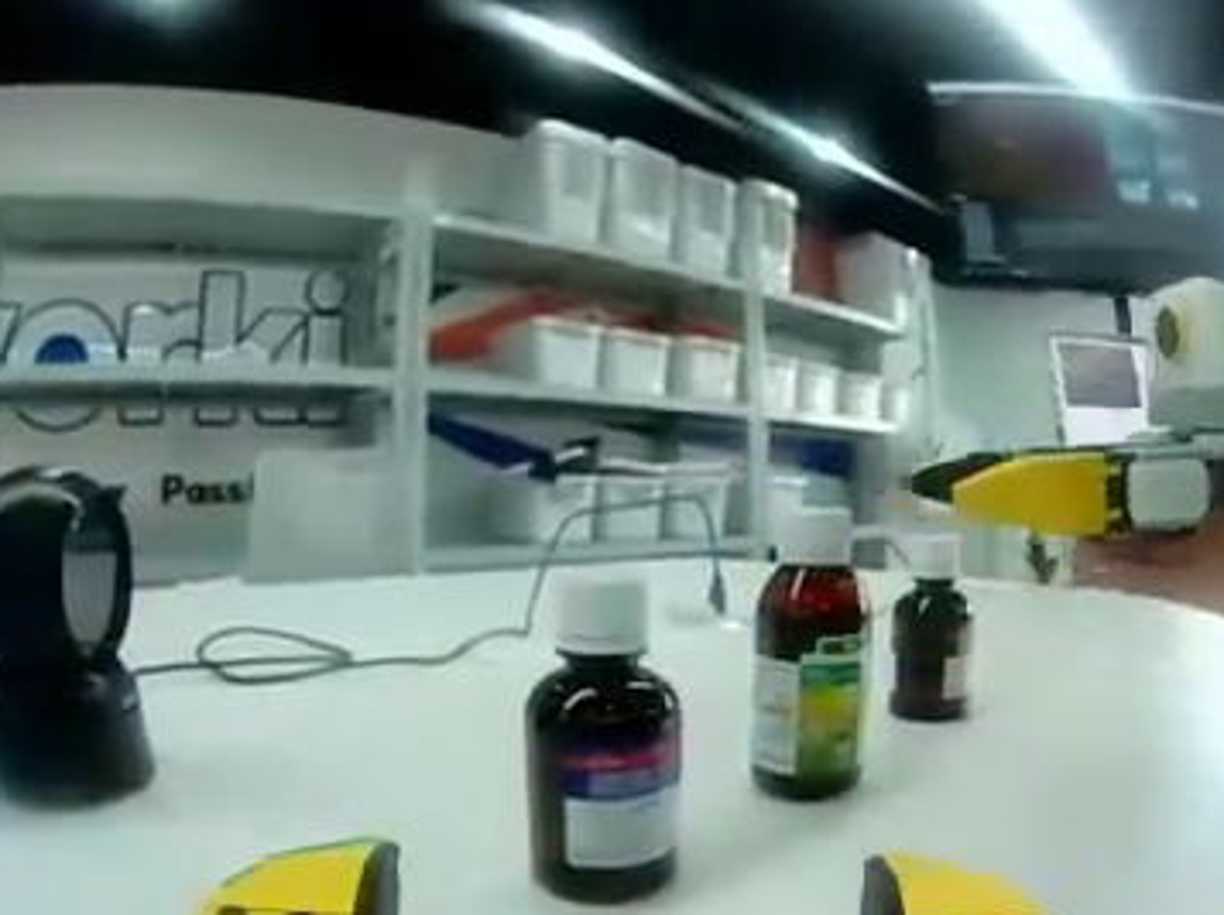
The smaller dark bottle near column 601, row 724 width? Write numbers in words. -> Five centimetres.
